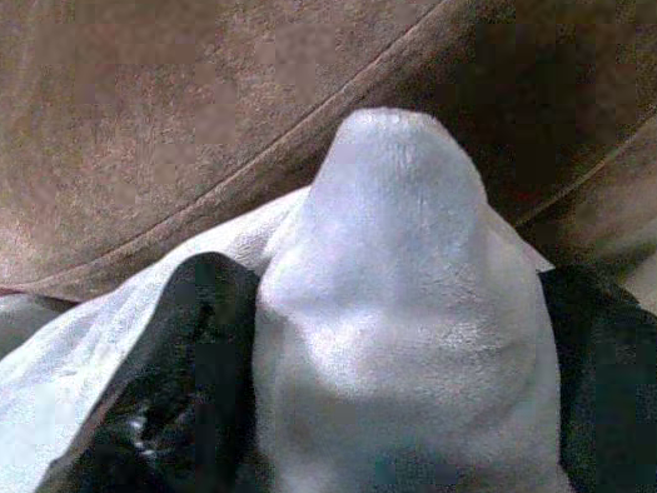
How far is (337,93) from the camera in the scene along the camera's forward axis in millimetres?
151

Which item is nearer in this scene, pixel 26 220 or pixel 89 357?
pixel 89 357

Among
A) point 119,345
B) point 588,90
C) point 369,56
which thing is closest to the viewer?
point 119,345

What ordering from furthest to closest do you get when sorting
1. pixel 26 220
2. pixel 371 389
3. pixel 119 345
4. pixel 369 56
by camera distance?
pixel 26 220
pixel 369 56
pixel 119 345
pixel 371 389

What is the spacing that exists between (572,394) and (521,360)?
0.036ft

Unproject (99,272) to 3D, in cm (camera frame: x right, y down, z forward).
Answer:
(-9.6, 1.1, 21.9)

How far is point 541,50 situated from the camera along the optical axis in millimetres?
159

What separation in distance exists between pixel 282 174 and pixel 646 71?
0.149 metres

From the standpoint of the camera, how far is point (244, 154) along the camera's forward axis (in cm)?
16.6

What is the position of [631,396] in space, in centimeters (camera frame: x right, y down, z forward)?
(4.0, 2.0, 6.5)

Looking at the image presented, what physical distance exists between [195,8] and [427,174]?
4.92 inches

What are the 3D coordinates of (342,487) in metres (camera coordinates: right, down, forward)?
(0.002, 0.034, 0.071)

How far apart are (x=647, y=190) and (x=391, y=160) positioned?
1.072 ft

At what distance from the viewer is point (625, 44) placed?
17.4 centimetres

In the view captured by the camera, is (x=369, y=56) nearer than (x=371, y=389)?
No

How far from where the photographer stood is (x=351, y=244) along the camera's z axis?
0.069 m

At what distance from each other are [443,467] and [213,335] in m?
0.037

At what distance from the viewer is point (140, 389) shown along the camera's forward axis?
0.063 metres

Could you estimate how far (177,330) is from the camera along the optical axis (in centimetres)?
7.0

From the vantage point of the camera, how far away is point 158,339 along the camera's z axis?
6.9 centimetres

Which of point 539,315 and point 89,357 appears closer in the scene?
point 539,315

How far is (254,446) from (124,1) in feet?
0.510

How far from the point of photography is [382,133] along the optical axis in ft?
0.208
